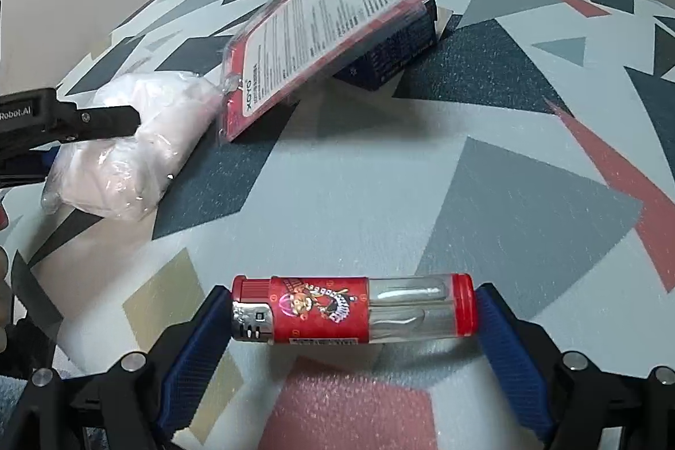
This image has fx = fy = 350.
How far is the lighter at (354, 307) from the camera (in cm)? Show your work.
True span ≈ 2.2 cm
Edges: (354, 277), (355, 344)
Apparent span = √((355 − 354)² + (344 − 277)²) = 67 px
Depth = focal length × true span / apparent span = 350 × 2.2 / 67 = 11.5 cm
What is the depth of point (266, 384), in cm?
12.7
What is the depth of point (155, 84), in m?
0.19
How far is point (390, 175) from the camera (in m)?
0.18
